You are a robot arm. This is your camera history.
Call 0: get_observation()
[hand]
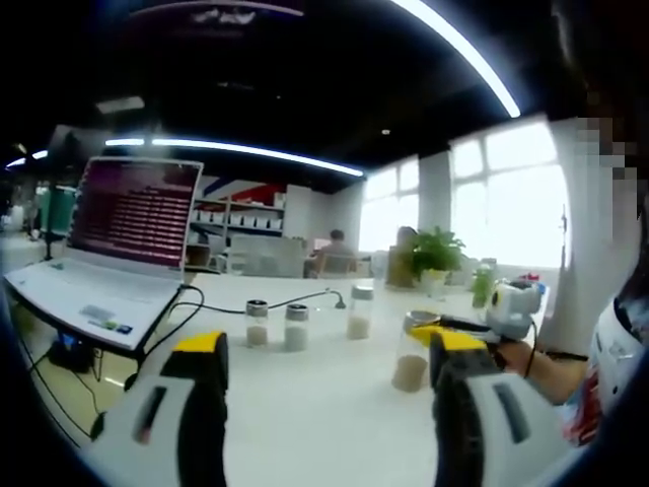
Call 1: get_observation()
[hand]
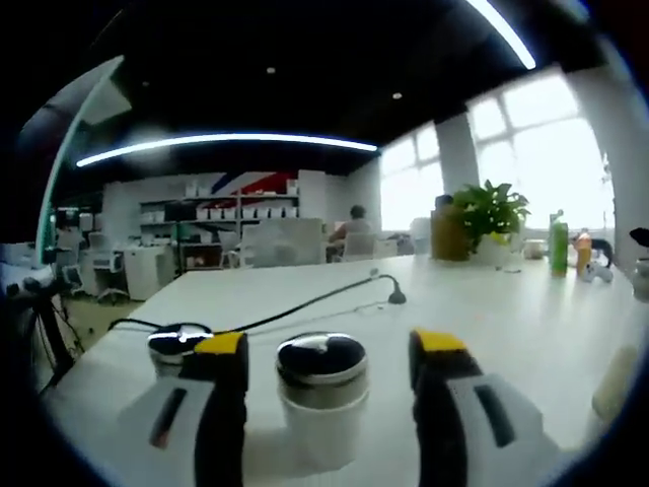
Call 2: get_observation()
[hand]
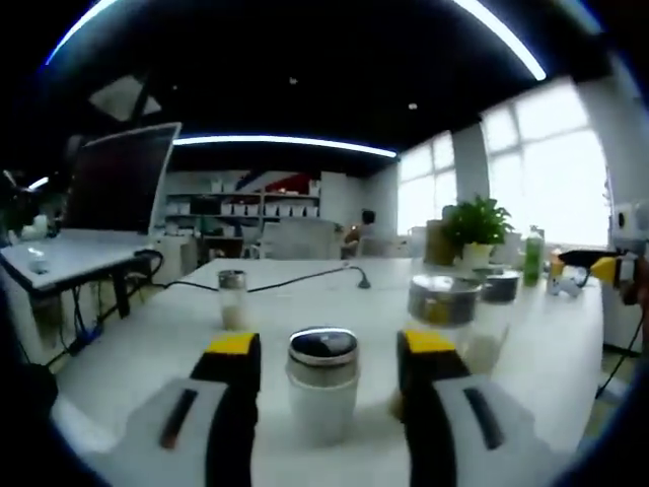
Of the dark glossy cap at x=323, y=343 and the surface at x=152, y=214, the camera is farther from the surface at x=152, y=214.
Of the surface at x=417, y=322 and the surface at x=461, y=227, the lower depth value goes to the surface at x=417, y=322.
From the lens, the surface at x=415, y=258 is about one hundred twenty-three centimetres away.
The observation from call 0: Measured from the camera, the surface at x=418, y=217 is three hundred twenty-three centimetres away.
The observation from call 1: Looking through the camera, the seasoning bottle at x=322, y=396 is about seven centimetres away.
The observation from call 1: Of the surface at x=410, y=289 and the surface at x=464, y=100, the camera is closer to the surface at x=410, y=289.
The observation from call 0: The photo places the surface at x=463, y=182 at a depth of two hundred forty-six centimetres.
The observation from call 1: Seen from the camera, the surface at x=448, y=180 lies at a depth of two hundred sixty-six centimetres.
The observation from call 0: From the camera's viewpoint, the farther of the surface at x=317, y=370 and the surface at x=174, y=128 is the surface at x=174, y=128.
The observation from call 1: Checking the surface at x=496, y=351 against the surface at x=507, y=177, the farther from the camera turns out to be the surface at x=507, y=177.
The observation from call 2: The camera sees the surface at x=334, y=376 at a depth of ten centimetres.
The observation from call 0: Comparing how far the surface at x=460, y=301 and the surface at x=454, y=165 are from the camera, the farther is the surface at x=454, y=165.
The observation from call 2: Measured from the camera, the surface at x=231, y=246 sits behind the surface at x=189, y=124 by two hundred ten centimetres.
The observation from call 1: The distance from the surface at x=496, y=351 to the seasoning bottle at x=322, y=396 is twenty-four centimetres.
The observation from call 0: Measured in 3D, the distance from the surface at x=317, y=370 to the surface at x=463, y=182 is three hundred four centimetres.
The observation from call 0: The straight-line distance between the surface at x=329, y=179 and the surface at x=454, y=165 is three hundred sixty-eight centimetres.
